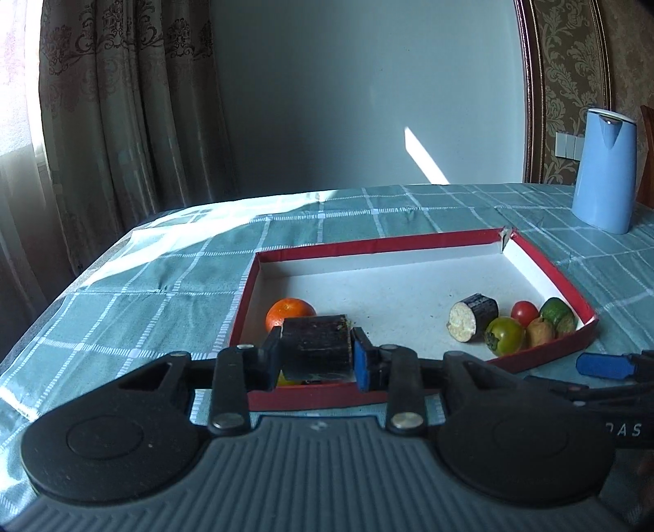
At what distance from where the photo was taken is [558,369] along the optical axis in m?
0.18

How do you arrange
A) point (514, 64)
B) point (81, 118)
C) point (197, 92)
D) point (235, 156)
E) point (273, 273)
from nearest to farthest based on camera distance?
point (273, 273), point (81, 118), point (514, 64), point (197, 92), point (235, 156)

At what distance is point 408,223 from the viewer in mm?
462

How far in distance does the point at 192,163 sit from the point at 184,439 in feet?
4.01

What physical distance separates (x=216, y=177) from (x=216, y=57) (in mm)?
555

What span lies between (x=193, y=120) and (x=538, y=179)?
4.335 ft

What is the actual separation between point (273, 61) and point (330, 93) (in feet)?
0.92

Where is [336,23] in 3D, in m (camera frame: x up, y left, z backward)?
(0.897, -0.068, -0.908)

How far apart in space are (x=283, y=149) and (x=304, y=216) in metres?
0.80

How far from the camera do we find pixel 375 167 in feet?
3.74

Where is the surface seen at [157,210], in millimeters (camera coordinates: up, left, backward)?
(162, 535, -907)

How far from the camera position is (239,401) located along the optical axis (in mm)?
68

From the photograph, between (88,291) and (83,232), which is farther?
(83,232)

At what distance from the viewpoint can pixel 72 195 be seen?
24.99 inches

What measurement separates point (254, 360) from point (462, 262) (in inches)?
12.22

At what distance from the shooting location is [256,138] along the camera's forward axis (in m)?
1.21

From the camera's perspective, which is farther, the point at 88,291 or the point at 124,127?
the point at 124,127

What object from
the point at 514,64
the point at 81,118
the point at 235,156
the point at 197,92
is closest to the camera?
the point at 81,118

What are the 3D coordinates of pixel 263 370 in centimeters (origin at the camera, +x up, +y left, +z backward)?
(-3.8, 1.9, -9.7)

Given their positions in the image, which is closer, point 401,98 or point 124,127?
point 124,127

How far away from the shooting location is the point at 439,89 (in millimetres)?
918

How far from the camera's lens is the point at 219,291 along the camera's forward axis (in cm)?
34.4

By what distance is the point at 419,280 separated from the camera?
318 mm
